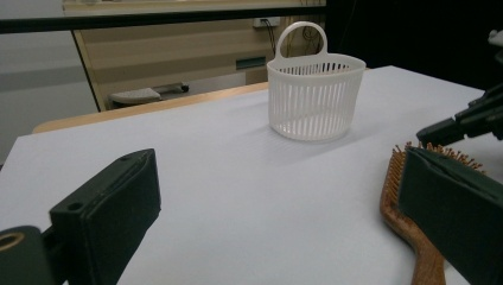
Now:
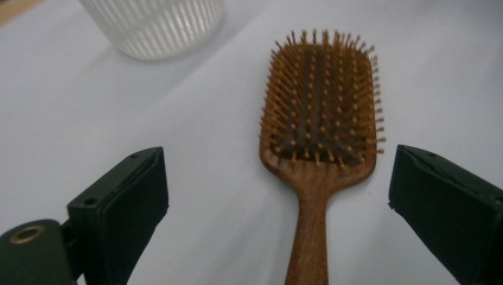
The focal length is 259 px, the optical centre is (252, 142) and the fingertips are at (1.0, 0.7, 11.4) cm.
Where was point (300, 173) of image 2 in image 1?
[416, 227]
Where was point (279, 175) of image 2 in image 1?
[394, 226]
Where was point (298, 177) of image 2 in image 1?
[415, 229]
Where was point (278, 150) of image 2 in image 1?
[395, 207]
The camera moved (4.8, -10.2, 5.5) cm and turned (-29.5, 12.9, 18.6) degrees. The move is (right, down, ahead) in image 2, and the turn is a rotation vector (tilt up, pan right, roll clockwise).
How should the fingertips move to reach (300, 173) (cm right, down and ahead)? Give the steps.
In image 1: (416, 227)
Lens distortion: small
Corrected for the turn = (416, 227) rotated by (29.5, -12.9, -18.6) degrees = (341, 47)
Shift in y = 47 - 173 = -126 px
Pixels from centre = 47 - 142 = -95 px
Depth = (focal length * move down - pixels from centre * move ahead) / shift = (259 * (-10.2) - (-95) * 5.5) / (-126) = (-2641.8 - (-522.5)) / (-126) = -2119.3 / (-126) = 16.8 cm
Right of the camera = (x - centre x) * depth / focal length = (300 - 252) * 16.8 / 259 = 3.1 cm
Down from the camera = (y - centre y) * depth / focal length = (173 - 142) * 16.8 / 259 = 2.0 cm
Offset = (right, down, depth) - fingertips = (3.1, 2.0, 16.8) - (1.0, 0.7, 11.4) = (2.1, 1.3, 5.4) cm
Between the fingers? no
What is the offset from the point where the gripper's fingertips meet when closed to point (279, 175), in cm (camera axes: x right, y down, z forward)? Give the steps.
In image 1: (394, 226)
Lens distortion: small
Corrected for the turn = (394, 226) rotated by (29.5, -12.9, -18.6) degrees = (323, 53)
Shift in y = 53 - 175 = -122 px
Pixels from centre = 53 - 142 = -89 px
Depth = (focal length * move down - pixels from centre * move ahead) / shift = (259 * (-10.2) - (-89) * 5.5) / (-122) = (-2641.8 - (-489.5)) / (-122) = -2152.3 / (-122) = 17.6 cm
Right of the camera = (x - centre x) * depth / focal length = (279 - 252) * 17.6 / 259 = 1.8 cm
Down from the camera = (y - centre y) * depth / focal length = (175 - 142) * 17.6 / 259 = 2.2 cm
Offset = (right, down, depth) - fingertips = (1.8, 2.2, 17.6) - (1.0, 0.7, 11.4) = (0.8, 1.5, 6.2) cm
Between the fingers? no
